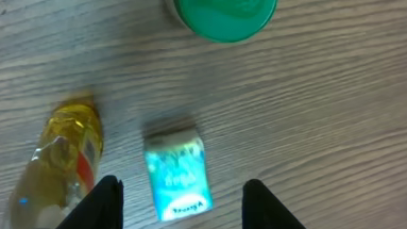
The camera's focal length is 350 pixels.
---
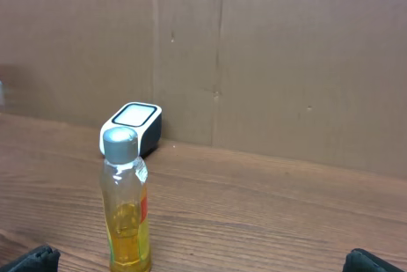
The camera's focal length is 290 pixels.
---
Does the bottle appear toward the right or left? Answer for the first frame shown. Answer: left
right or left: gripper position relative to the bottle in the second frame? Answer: right
